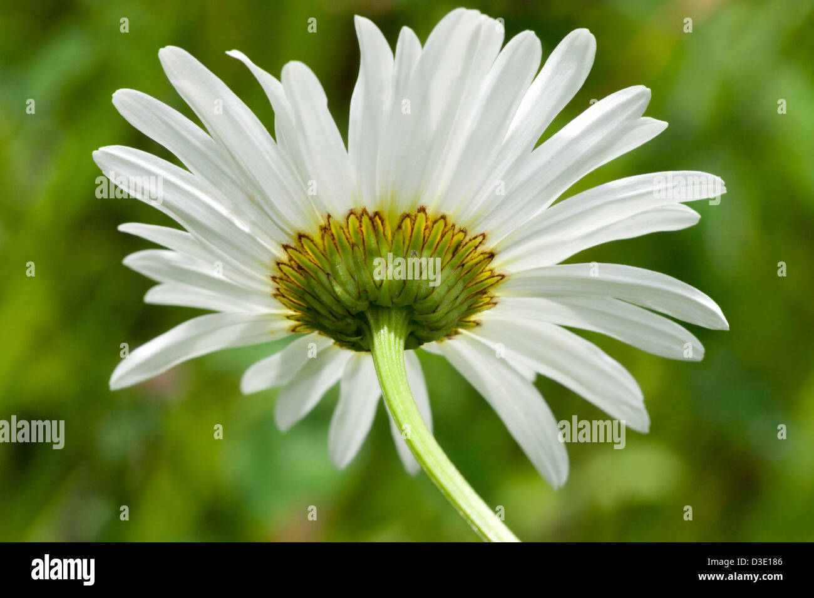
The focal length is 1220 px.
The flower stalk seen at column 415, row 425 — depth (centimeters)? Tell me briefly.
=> 8.4 cm or so.
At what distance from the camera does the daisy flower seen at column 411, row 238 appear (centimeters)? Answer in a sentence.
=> It's roughly 10.0 cm from the lens.
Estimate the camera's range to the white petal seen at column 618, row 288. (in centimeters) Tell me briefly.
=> Depth: 9.8 cm.
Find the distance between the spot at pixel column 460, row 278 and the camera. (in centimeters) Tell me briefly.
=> 10.2 cm or so.
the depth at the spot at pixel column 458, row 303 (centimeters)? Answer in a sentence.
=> The spot at pixel column 458, row 303 sits about 10.2 cm away.
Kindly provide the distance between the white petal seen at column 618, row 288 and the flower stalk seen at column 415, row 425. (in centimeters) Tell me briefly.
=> About 2.4 cm apart.
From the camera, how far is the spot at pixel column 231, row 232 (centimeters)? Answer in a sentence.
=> The spot at pixel column 231, row 232 sits about 9.7 cm away.
